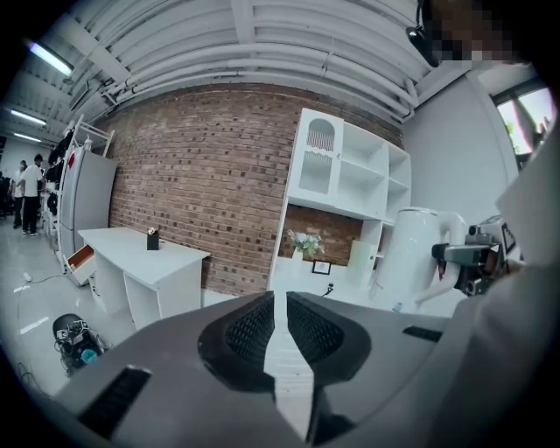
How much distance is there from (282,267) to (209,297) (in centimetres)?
73.4

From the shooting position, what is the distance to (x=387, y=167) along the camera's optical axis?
0.755m

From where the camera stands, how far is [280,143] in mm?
1009

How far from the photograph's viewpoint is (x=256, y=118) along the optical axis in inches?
38.82

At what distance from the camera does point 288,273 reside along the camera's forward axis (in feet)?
3.016

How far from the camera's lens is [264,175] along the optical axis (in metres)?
1.020

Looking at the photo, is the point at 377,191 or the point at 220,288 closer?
the point at 377,191

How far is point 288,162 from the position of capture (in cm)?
102.1

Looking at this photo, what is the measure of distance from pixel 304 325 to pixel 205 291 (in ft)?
4.298

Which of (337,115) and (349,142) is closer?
(349,142)

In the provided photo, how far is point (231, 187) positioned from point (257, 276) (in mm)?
768

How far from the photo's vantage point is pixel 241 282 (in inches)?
42.08

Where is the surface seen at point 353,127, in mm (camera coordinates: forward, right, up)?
(735, 532, 704)

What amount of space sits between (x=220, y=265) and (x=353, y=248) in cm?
111.0

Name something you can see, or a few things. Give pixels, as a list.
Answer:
- kettle (412, 253)

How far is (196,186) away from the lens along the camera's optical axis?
0.999 metres

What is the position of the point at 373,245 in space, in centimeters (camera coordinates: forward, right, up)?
(77.1, 63.0, -13.1)

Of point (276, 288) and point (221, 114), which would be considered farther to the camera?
point (221, 114)
